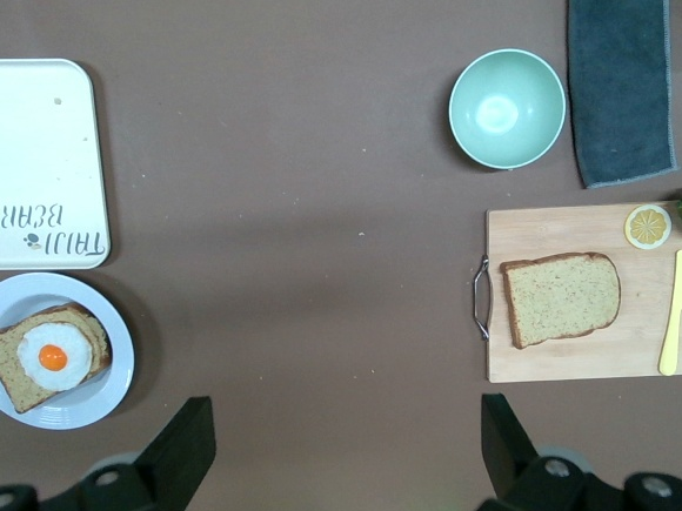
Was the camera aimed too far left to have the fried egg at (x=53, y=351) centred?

no

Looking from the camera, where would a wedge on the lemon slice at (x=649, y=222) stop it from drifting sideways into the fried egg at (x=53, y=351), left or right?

left

